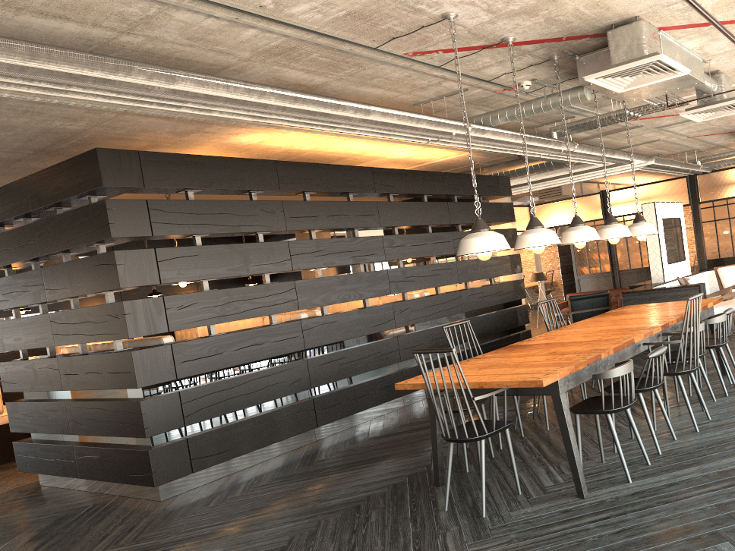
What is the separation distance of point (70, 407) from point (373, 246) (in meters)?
3.01

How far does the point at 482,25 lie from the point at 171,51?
1.98 meters

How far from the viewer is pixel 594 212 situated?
13093 mm

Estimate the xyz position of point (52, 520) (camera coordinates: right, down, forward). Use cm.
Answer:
(-228, 188, 577)

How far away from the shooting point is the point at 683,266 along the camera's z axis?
32.1ft

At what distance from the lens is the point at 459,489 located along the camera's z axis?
427 cm

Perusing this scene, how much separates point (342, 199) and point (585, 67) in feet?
16.9

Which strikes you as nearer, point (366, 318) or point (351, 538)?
point (351, 538)

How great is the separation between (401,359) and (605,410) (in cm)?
386

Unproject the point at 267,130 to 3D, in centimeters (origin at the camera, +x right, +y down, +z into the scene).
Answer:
(-93, -143, 689)

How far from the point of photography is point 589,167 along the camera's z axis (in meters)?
8.95

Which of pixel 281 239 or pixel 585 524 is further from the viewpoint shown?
pixel 281 239

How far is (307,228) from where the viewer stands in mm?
6758

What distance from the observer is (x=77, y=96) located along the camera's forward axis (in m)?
4.22

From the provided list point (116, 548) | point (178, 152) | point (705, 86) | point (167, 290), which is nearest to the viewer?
point (116, 548)

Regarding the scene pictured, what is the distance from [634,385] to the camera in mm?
3817

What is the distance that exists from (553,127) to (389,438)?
3.80 metres

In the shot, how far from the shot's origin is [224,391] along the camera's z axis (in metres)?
6.00

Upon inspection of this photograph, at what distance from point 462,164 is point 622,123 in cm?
282

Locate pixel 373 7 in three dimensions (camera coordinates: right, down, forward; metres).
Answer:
(0.04, -1.61, 4.00)

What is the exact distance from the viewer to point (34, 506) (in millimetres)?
6344

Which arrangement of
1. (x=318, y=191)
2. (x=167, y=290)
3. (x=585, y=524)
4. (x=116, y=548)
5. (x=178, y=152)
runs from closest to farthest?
(x=585, y=524)
(x=116, y=548)
(x=318, y=191)
(x=178, y=152)
(x=167, y=290)

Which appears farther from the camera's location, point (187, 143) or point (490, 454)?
point (187, 143)
